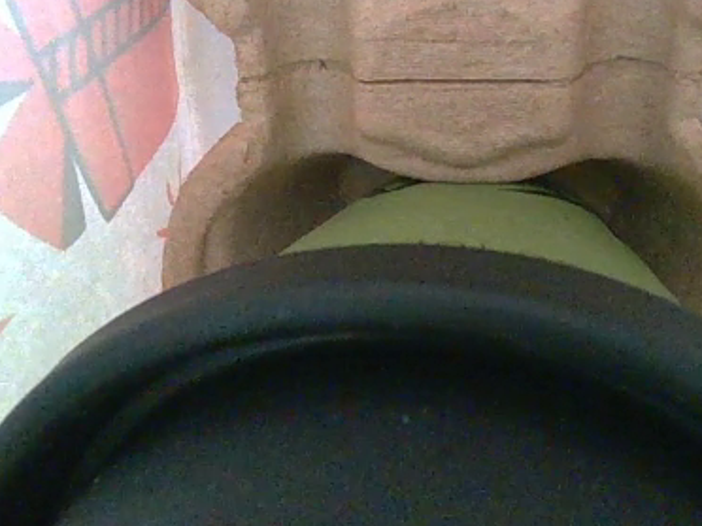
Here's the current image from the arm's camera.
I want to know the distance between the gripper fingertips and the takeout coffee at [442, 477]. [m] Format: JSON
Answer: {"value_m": 0.05}
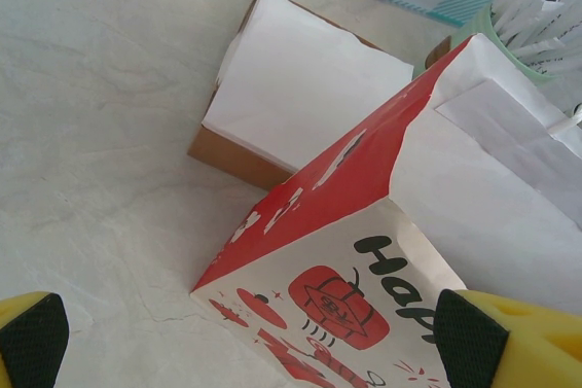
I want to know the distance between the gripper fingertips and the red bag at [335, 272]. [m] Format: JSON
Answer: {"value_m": 0.08}
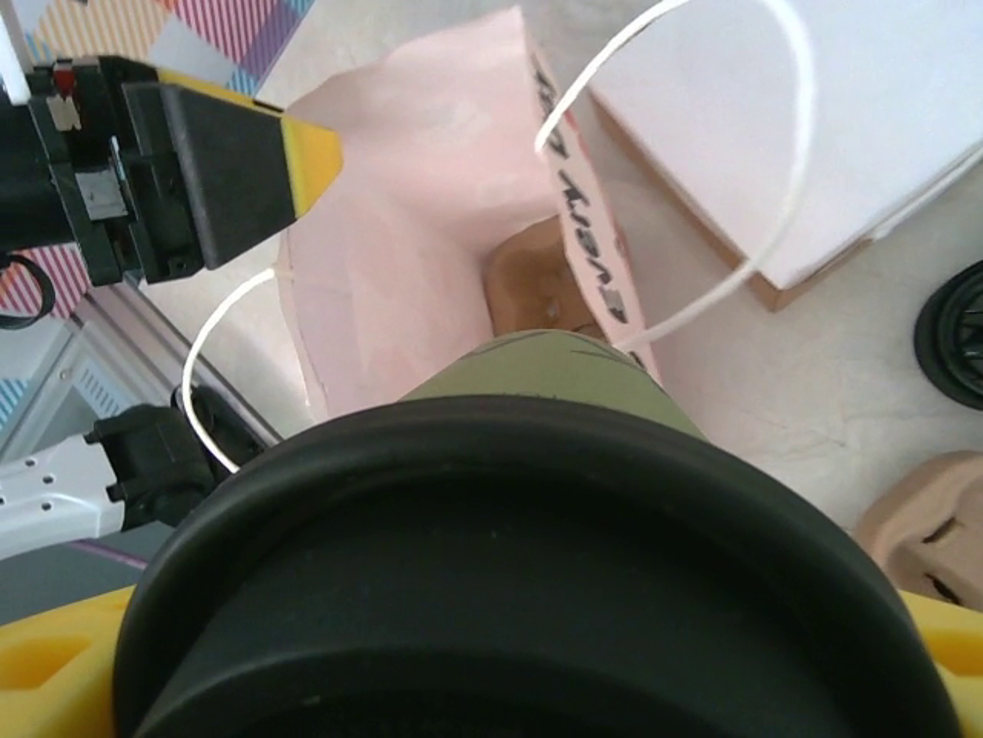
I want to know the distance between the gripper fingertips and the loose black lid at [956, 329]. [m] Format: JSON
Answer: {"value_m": 0.37}
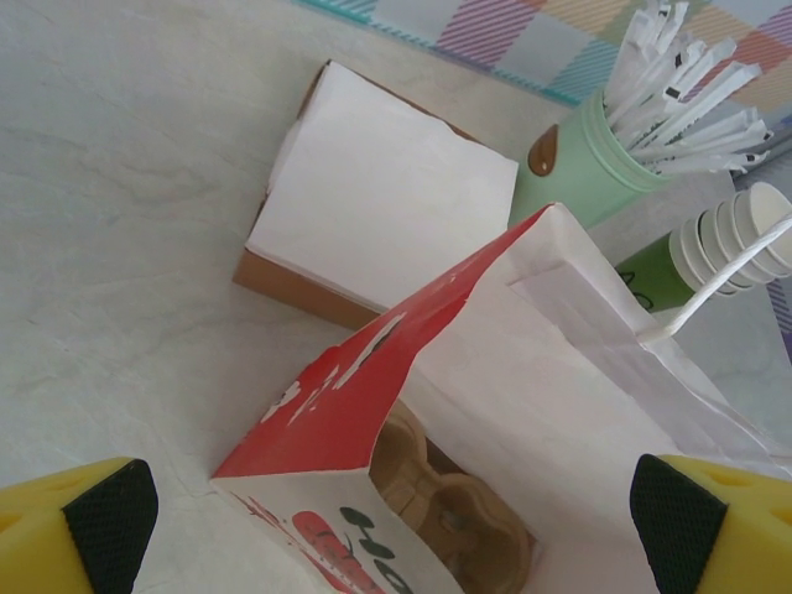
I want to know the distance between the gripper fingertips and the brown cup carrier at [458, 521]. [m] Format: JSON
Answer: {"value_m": 0.29}
